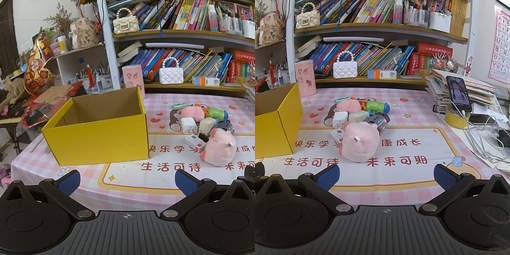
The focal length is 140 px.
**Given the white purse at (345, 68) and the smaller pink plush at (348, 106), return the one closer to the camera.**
The smaller pink plush.

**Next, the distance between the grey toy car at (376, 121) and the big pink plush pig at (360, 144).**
About 4 inches.

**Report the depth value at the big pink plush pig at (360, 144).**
About 10 inches.

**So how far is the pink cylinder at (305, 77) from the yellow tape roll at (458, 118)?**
About 24 inches.

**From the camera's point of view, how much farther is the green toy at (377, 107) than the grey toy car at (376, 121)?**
About 4 inches.

